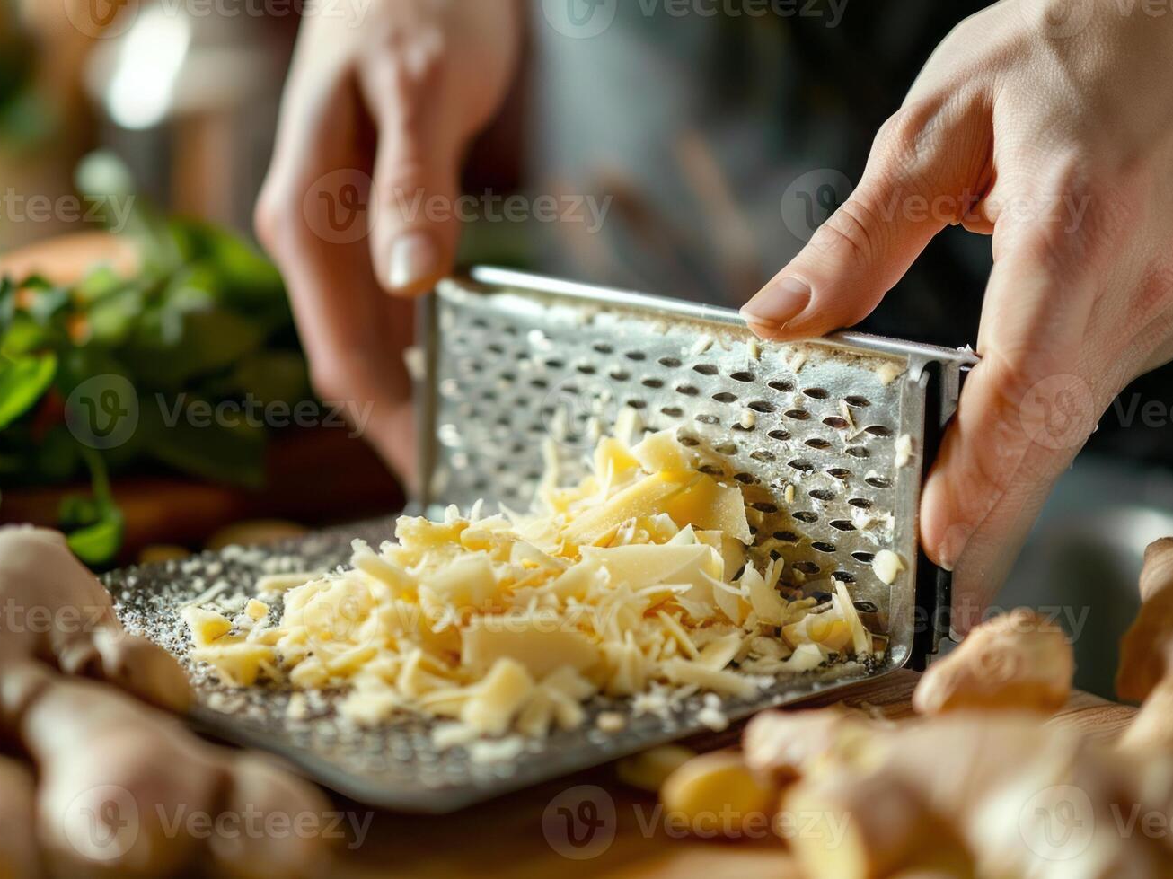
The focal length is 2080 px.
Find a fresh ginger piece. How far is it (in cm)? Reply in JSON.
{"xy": [1002, 668], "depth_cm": 41.7}
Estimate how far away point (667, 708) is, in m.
0.43
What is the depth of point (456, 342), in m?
0.59
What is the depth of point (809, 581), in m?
0.49
